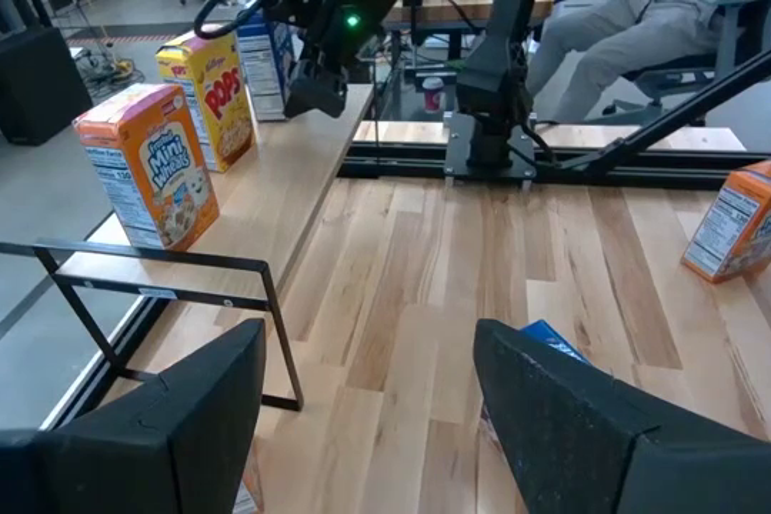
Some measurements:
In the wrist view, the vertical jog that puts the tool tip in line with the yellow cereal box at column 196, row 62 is 0.08 meters up.
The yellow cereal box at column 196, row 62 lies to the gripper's left.
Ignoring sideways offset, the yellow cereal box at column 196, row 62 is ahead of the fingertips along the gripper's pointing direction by 0.36 meters.
